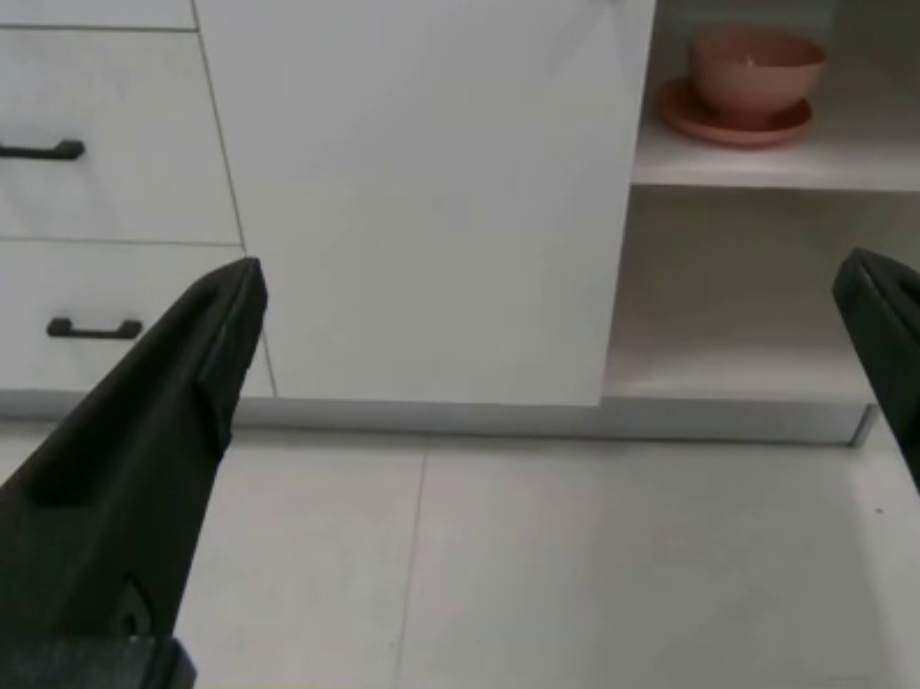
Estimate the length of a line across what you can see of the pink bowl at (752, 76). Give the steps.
Actual size ≈ 13.2 cm
Edges: (690, 76), (819, 76)
Size in the image = 819 - 690 = 129 px
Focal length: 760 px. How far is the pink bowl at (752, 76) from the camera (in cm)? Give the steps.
Depth = focal length * actual size / size in the image = 760 * 13.2 / 129 = 77.8 cm
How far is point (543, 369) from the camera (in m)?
0.88
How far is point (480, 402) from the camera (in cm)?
89.7
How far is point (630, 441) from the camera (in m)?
1.01
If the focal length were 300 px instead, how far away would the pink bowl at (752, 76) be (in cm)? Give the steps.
Depth = focal length * actual size / size in the image = 300 * 13.2 / 129 = 30.7 cm
